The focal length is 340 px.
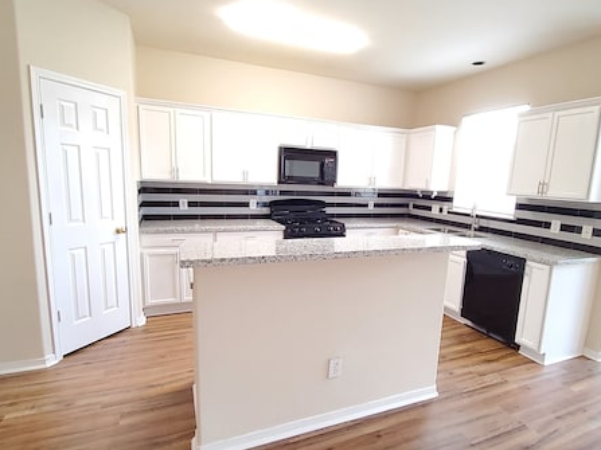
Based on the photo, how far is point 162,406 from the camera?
2.18m

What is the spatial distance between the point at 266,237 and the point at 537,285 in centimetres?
257

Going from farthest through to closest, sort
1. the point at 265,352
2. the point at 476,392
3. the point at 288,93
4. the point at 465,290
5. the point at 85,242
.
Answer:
the point at 288,93
the point at 465,290
the point at 85,242
the point at 476,392
the point at 265,352

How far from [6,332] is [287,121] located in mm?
3083

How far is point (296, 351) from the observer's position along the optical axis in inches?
74.2

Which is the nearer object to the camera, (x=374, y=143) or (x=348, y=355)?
(x=348, y=355)

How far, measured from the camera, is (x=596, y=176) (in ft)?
8.36

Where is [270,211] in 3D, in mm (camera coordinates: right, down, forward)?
(-359, -167, 4258)

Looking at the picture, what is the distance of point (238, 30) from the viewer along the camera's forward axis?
3.04m

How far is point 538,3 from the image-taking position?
2240 mm

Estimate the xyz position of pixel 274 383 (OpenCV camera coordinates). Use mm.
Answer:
(-136, 869, 1868)

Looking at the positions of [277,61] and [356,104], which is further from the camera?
[356,104]

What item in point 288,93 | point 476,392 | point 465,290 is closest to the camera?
point 476,392

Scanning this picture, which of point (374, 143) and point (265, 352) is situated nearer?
point (265, 352)

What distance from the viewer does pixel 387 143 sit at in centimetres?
442

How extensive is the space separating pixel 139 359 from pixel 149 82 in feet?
9.06

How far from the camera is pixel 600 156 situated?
2.53 meters

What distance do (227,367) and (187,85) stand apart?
3.18 metres

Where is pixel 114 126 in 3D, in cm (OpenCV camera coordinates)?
(-153, -82, 290)

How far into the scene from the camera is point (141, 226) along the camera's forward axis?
11.6 feet

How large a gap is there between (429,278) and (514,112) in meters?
2.46

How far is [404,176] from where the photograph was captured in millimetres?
4585

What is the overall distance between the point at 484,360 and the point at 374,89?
3544 mm
